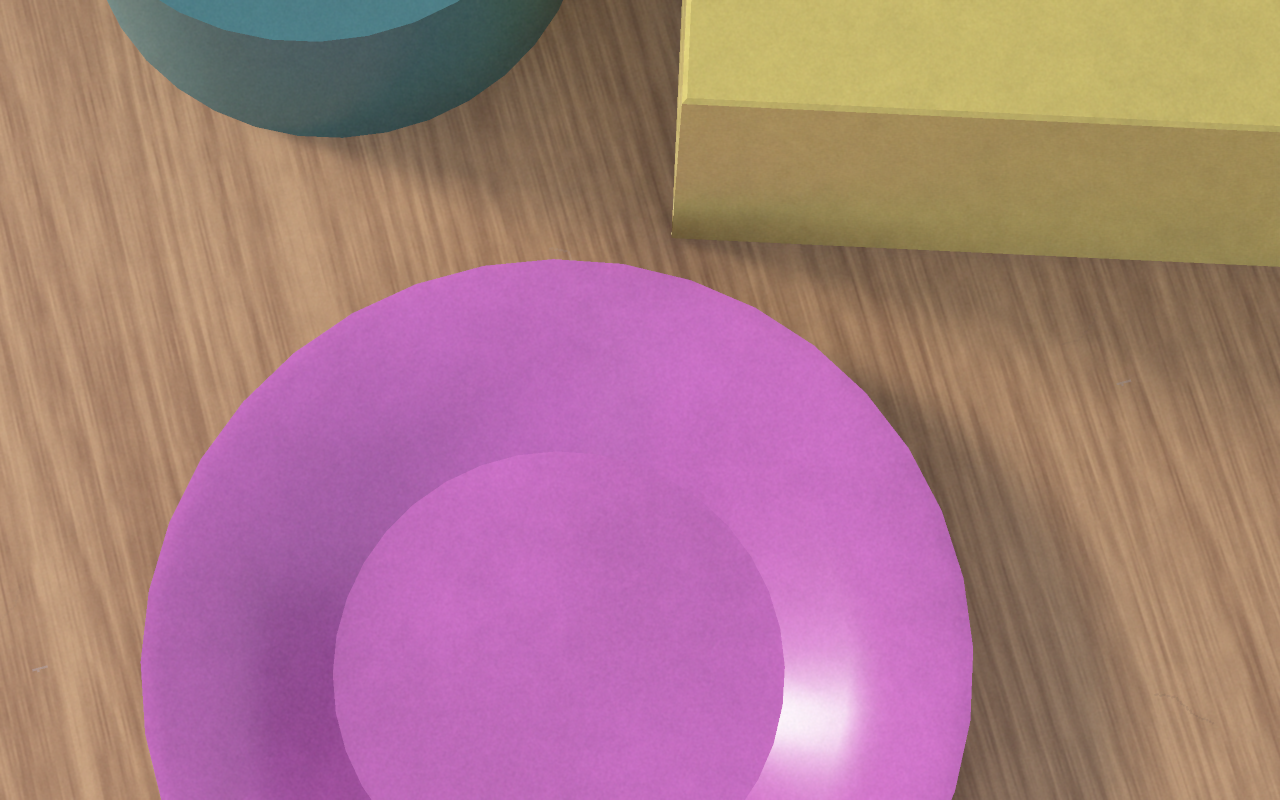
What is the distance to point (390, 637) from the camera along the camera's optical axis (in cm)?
52.4

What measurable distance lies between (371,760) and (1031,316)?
5.84 inches

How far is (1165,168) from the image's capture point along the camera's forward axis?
0.499 metres

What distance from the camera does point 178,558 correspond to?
0.512 metres

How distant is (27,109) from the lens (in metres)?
0.554

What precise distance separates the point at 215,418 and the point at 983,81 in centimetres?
15.8

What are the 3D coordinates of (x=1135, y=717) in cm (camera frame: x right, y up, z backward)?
(9.0, -5.8, -52.6)

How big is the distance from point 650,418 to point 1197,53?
11.9 centimetres

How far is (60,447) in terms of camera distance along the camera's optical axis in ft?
1.760

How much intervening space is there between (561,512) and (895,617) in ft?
0.211

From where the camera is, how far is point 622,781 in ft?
1.698

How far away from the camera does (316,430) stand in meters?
0.523

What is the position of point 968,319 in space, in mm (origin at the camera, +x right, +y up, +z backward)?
(62, 15, -545)

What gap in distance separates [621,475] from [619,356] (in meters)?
0.022

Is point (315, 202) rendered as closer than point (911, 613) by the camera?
No

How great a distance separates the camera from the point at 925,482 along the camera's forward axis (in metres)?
0.517

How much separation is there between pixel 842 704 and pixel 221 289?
0.459ft

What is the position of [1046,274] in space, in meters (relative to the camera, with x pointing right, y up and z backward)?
(0.077, 0.024, -0.548)

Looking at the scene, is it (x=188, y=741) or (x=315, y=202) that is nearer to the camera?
(x=188, y=741)

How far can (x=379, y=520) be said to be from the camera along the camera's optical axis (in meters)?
0.528
